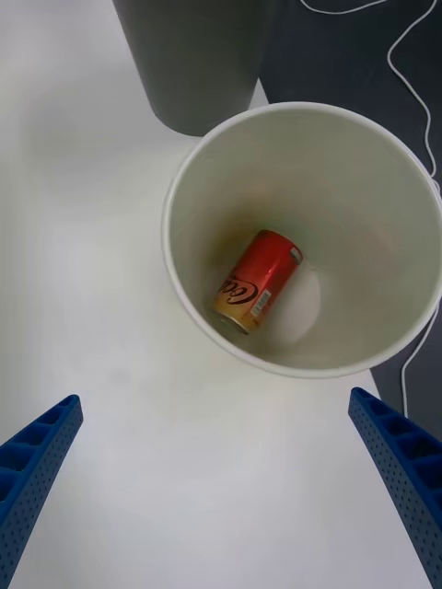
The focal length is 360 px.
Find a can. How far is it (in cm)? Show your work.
Location: (259, 293)
Edges: (230, 320), (285, 238)
Size in the image = sqrt((285 - 230)^2 + (320 - 238)^2) = 99 px
Actual size ≈ 12.2 cm
Depth = focal length * actual size / size in the image = 360 * 12.2 / 99 = 44.4 cm
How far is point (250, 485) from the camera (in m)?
0.448
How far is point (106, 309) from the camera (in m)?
0.481
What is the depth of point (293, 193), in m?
0.389
